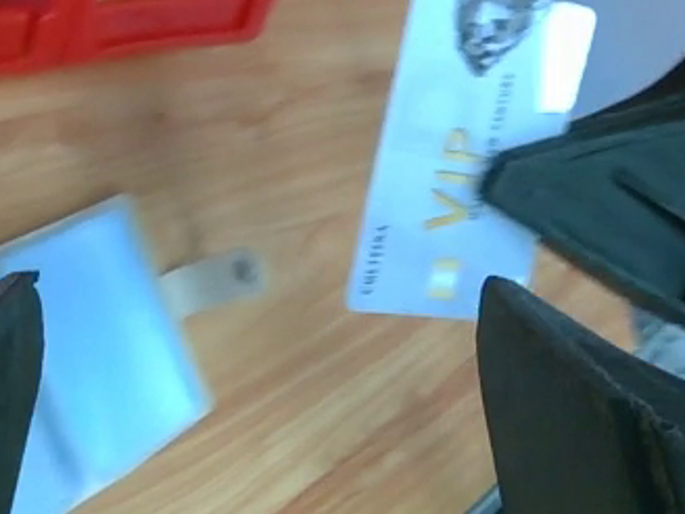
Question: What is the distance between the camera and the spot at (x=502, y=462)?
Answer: 13.7 cm.

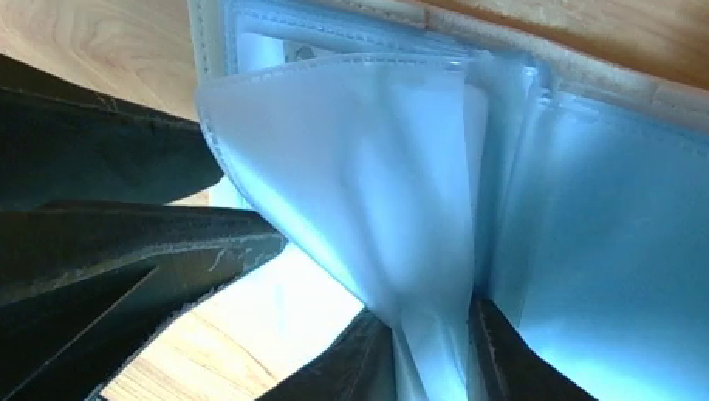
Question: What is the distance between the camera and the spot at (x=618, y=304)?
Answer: 12.1 cm.

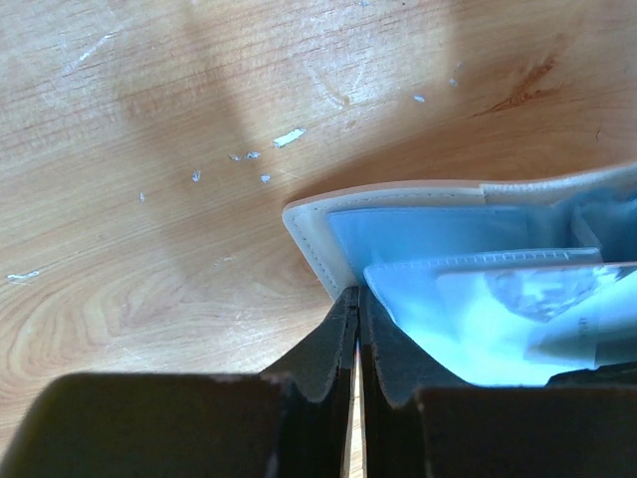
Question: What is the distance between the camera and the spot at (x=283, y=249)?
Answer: 13.5 cm.

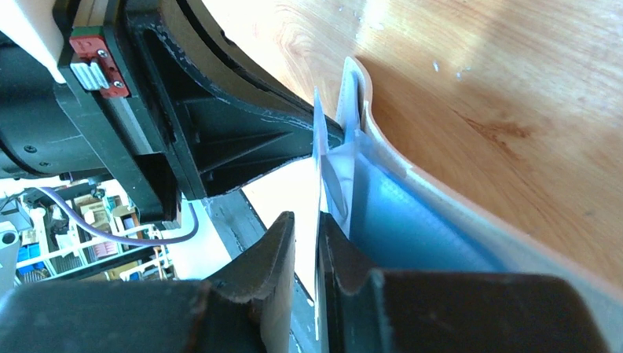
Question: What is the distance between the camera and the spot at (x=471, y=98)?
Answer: 12.8 cm.

